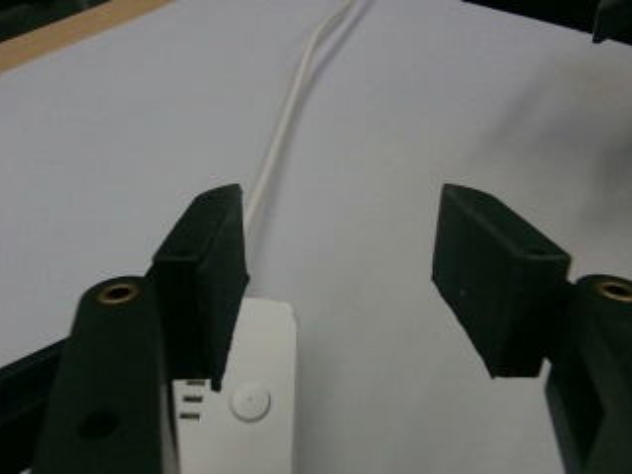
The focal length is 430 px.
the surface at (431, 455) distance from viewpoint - 18.3 cm
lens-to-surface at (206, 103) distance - 34.8 cm
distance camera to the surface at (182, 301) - 7.8 cm
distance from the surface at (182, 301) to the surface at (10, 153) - 30.6 cm
